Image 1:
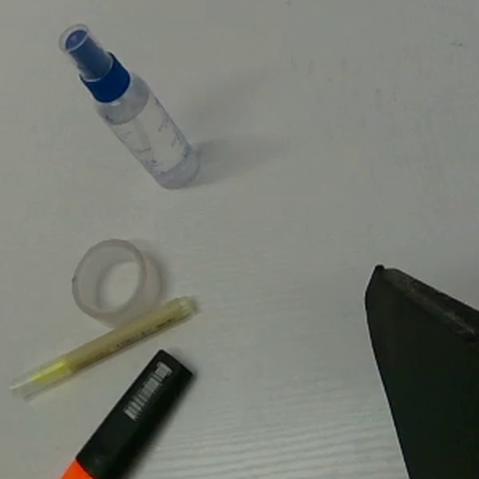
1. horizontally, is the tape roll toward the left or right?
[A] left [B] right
[A]
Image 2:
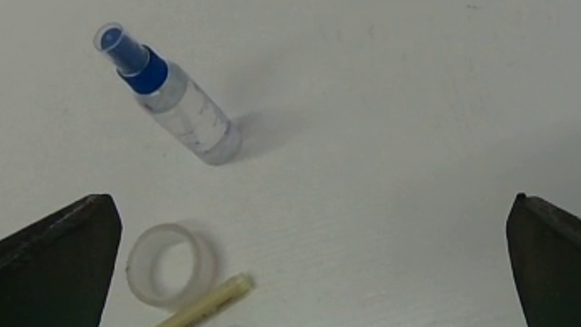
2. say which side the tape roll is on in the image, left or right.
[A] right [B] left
[B]
